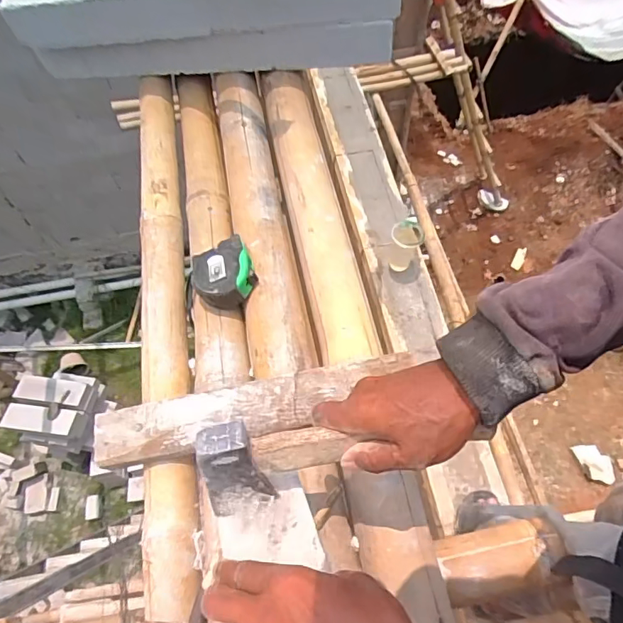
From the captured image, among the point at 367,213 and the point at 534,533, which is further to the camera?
the point at 367,213

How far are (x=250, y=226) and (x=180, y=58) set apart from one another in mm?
348

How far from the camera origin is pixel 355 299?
600mm

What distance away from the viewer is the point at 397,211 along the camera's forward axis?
1.561 metres

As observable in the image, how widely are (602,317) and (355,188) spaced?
1.373 m

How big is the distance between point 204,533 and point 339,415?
0.252 meters

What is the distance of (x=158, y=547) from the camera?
0.489 meters

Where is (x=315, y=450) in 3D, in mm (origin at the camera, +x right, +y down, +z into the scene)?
(3, 104, 366)

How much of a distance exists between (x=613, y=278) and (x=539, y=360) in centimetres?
6.6

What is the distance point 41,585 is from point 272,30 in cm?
242.9

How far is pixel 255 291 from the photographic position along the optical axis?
0.613 metres

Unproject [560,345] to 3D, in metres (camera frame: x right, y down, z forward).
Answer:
(0.159, 0.022, 0.312)

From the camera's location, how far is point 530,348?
0.998 ft

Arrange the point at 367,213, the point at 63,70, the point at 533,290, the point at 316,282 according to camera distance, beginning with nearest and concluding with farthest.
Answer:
the point at 533,290
the point at 316,282
the point at 63,70
the point at 367,213

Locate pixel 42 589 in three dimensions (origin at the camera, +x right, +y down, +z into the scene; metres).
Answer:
(-1.160, 1.200, 2.108)

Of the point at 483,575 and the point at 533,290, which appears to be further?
the point at 483,575

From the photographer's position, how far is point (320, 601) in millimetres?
286

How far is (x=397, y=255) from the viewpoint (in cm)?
147.1

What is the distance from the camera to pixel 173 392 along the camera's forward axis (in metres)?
0.583

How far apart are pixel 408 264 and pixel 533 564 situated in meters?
1.030

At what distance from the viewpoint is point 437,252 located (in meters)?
2.614

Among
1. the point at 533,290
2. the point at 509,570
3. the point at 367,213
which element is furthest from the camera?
the point at 367,213

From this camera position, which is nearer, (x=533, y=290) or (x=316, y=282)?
(x=533, y=290)
